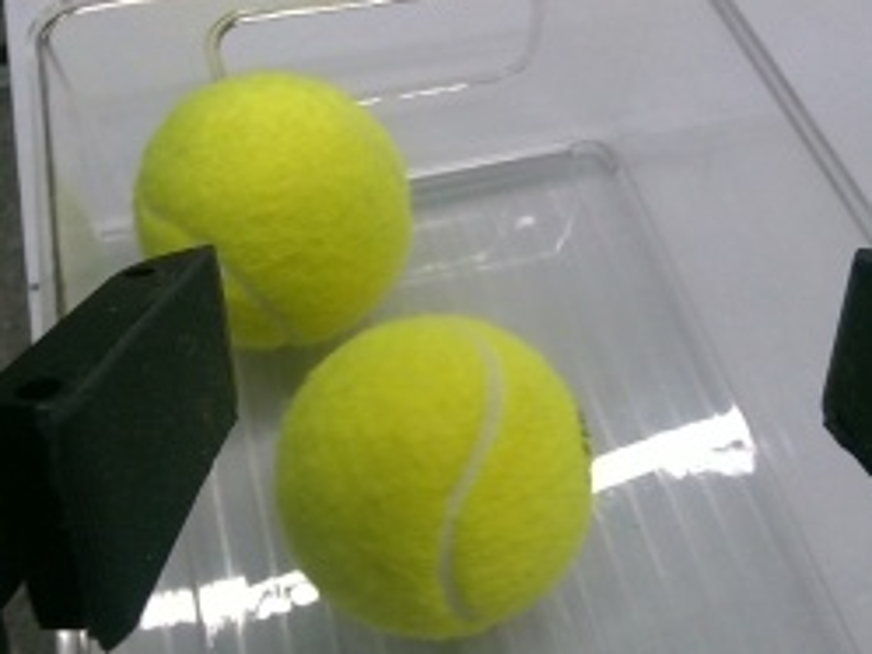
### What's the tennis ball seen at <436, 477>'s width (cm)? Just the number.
5.9

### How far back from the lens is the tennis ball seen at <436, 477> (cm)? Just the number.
13.3

